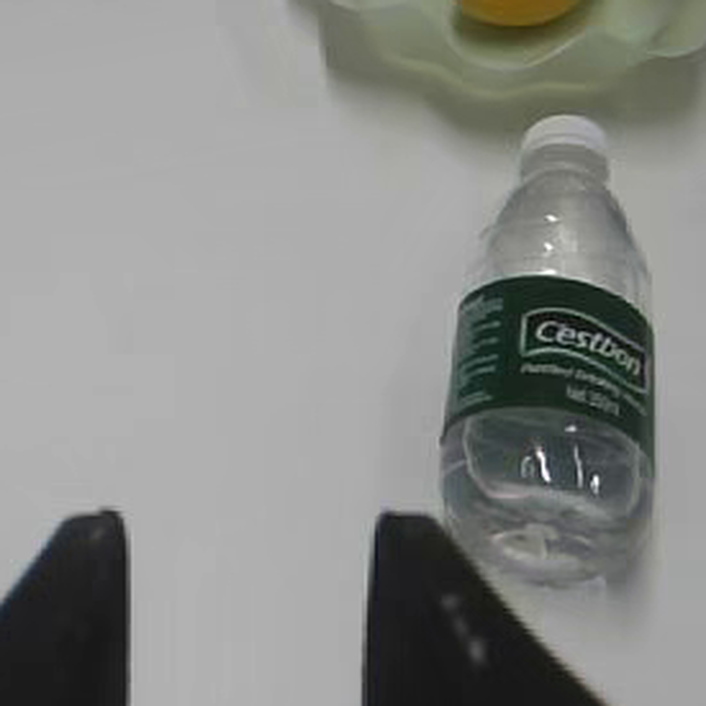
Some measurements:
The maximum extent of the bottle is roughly sixteen centimetres.
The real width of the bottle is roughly six centimetres.
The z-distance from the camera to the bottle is thirty-five centimetres.
